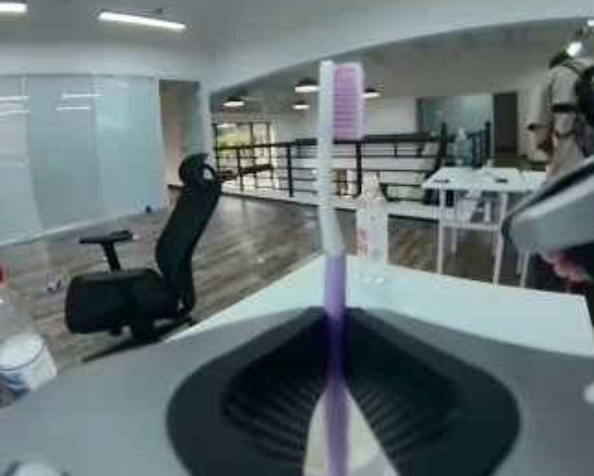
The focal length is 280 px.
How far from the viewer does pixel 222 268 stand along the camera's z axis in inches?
93.04

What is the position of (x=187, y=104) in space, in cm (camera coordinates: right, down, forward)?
(-216.1, -246.9, 475.6)

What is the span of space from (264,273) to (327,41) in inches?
115.11

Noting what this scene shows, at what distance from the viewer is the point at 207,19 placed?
13.192ft

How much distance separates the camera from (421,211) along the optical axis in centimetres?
314.7

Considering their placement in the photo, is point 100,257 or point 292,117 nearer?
point 100,257

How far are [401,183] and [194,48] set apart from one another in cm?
438.8

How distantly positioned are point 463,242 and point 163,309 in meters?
2.398

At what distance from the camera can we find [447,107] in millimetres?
4246

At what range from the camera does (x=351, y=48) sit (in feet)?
9.156

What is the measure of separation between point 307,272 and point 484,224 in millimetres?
1218

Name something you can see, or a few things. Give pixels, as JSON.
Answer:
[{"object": "purple toothbrush", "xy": [332, 268]}]

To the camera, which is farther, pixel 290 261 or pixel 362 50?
pixel 362 50

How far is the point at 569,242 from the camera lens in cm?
12.1

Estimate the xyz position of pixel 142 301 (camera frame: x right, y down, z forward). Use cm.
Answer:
(-64.5, 28.5, 112.8)

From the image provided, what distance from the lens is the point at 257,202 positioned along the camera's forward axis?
4547 mm

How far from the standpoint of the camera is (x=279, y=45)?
11.181 feet

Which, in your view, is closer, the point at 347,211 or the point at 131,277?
the point at 131,277
